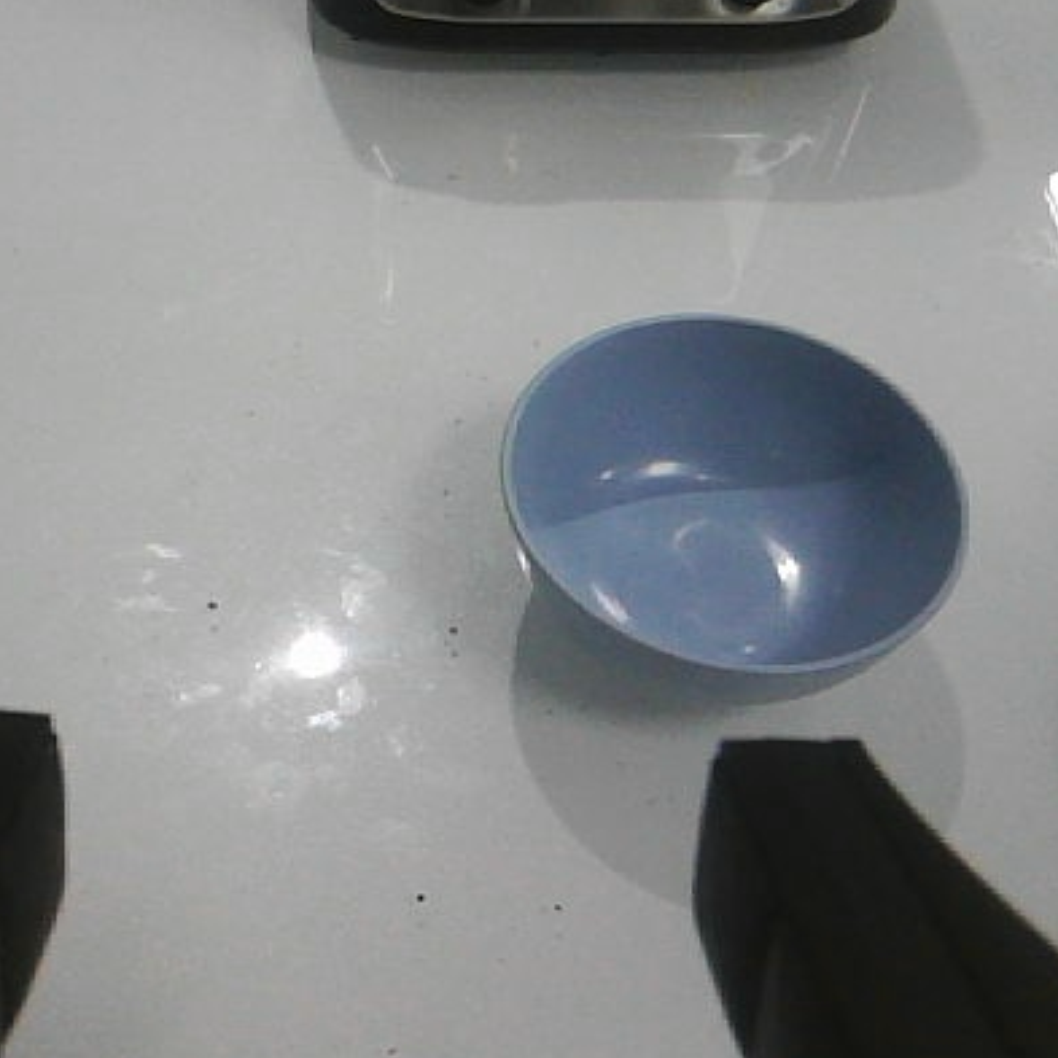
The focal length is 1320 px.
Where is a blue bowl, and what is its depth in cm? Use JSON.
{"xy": [728, 496], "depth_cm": 44.9}
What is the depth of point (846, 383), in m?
0.423
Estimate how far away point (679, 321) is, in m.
0.432
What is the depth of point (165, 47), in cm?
61.8
